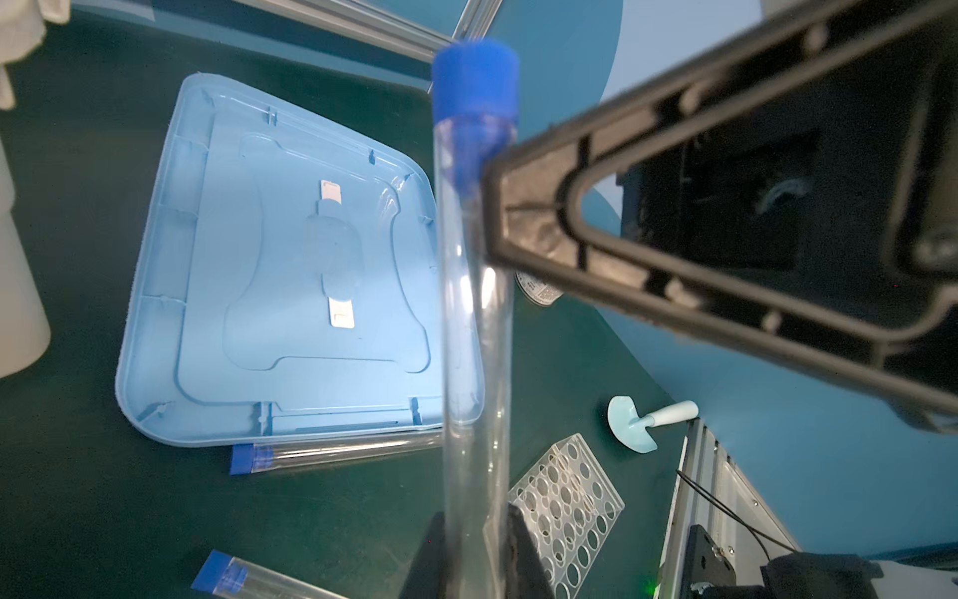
<question>If I push the test tube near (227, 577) from its left side, will it move away from the centre or toward the centre of the photo?
1) away from the centre
2) toward the centre</question>
<answer>2</answer>
<question>Would the blue lid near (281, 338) survive a crop that discards the right half of the image?
1) yes
2) no</question>
<answer>1</answer>
<question>Suppose someone pokes the test tube so it slides left in the picture; does it go toward the centre or away from the centre of the frame?
1) toward the centre
2) away from the centre</question>
<answer>2</answer>
<question>If this image were a map with north pointing up, which of the blue lid or the test tube would lie further north?
1) the test tube
2) the blue lid</question>
<answer>2</answer>
<question>If the photo were flipped horizontally, which side would the blue lid be on, right or left?
1) right
2) left</question>
<answer>1</answer>
